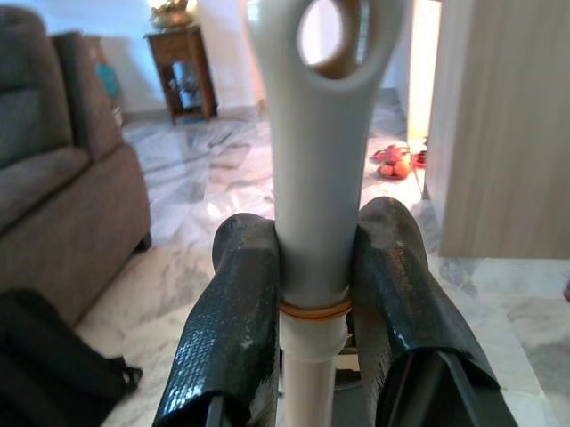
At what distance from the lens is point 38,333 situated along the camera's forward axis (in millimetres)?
845

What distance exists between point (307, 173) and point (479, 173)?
114.4 cm

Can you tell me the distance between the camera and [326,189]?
0.077m

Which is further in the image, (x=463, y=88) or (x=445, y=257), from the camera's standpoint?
(x=445, y=257)

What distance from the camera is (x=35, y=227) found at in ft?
3.044

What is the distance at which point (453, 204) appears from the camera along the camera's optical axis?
1.142m

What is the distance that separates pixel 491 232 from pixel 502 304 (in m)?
0.235

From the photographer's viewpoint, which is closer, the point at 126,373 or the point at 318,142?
the point at 318,142

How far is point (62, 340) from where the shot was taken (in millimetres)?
892

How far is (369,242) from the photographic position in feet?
0.284

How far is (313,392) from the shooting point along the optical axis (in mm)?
120

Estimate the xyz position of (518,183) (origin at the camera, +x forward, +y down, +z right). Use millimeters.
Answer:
(1060, -84, 676)

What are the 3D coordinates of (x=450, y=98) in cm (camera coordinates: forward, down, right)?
(104.7, -33.0, 46.8)

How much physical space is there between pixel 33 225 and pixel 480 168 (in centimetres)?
122.9

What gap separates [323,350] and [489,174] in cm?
113.0

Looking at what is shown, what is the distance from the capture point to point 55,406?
2.743ft

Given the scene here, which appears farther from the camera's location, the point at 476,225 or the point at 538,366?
the point at 476,225
